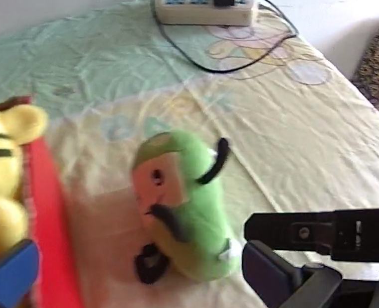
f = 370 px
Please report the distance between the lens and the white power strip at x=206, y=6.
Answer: 57.6 cm
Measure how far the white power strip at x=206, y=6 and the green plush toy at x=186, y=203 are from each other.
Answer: 40.7 cm
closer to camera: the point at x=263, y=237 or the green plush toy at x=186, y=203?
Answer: the point at x=263, y=237
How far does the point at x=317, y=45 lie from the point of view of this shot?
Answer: 93.5 cm
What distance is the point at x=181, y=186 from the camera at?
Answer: 28.5 cm
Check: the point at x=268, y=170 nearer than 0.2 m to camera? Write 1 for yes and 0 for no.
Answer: 0
